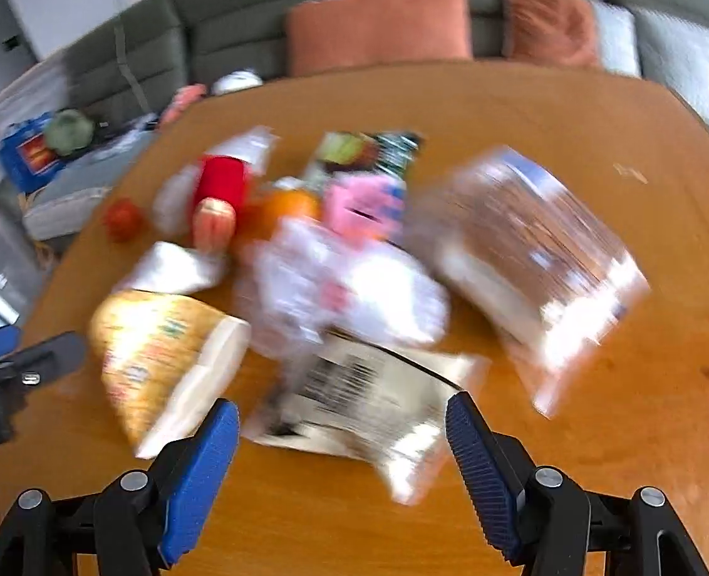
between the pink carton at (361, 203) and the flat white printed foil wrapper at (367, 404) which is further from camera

the pink carton

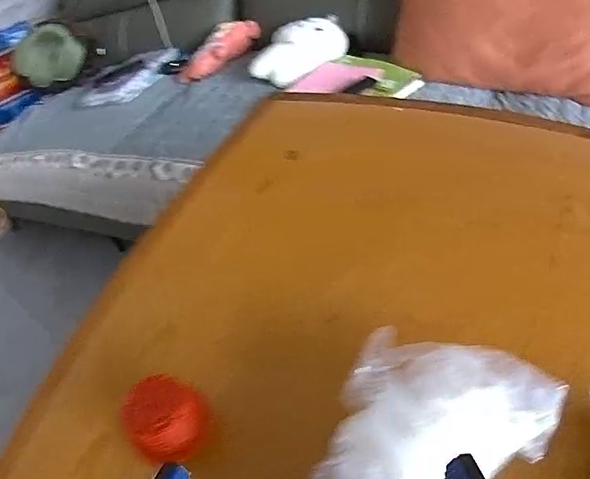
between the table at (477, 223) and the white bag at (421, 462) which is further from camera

the table

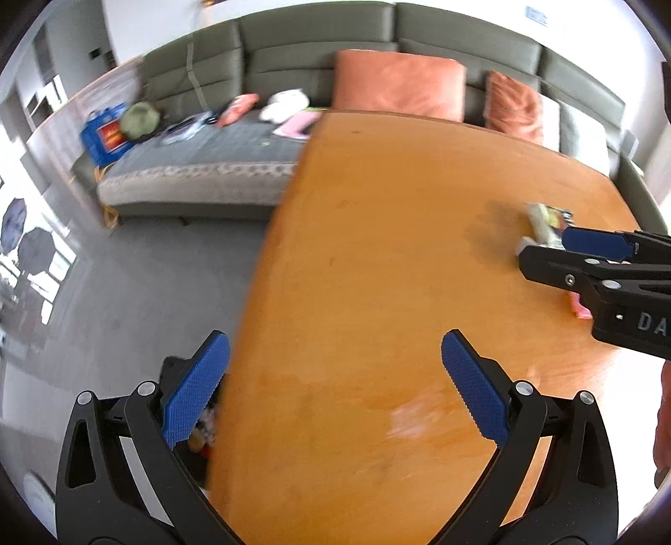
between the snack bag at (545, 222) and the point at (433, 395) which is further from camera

the snack bag at (545, 222)

